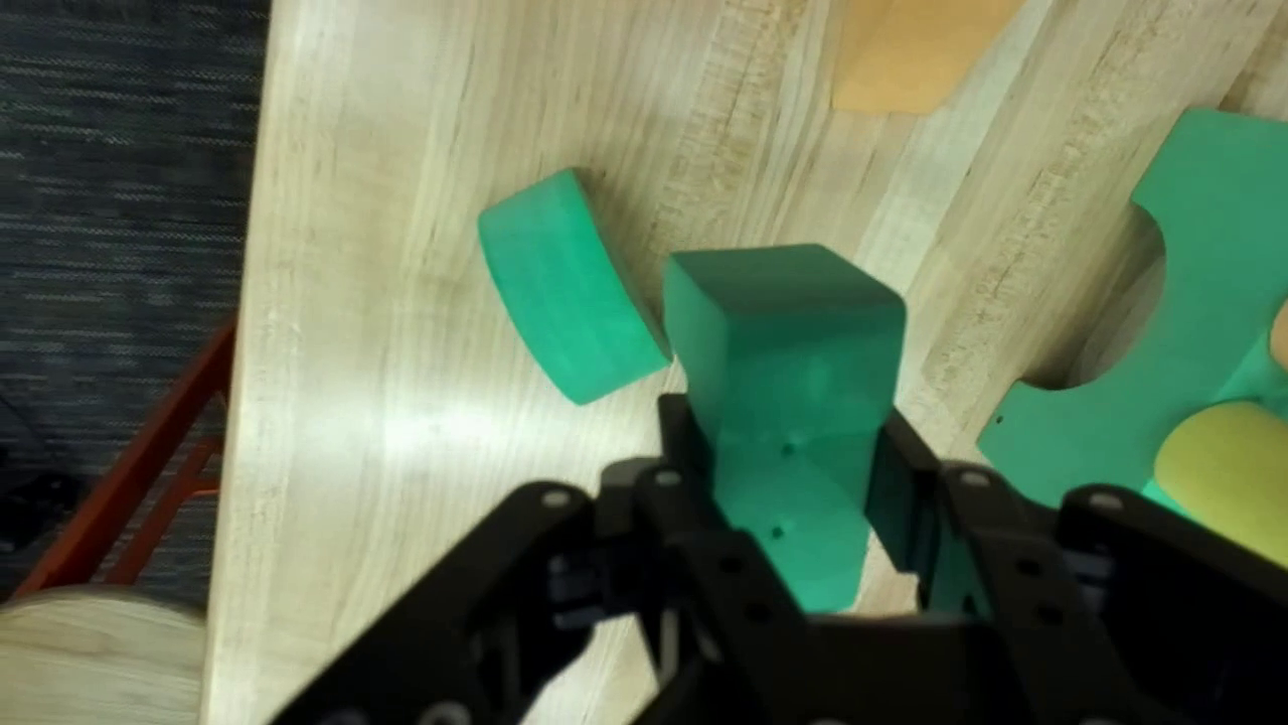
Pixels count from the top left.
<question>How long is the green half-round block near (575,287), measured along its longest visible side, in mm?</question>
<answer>Best guess, 74 millimetres.</answer>
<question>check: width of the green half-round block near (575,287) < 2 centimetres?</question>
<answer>no</answer>
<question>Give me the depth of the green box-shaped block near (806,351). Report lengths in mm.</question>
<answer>I'd say 136 millimetres.</answer>
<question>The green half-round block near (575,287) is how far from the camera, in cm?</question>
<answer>About 23.1 centimetres.</answer>
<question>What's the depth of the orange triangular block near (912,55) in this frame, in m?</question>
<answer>The orange triangular block near (912,55) sits about 0.228 metres away.</answer>
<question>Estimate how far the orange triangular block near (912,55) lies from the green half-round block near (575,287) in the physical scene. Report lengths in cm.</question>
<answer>Around 12.6 centimetres.</answer>
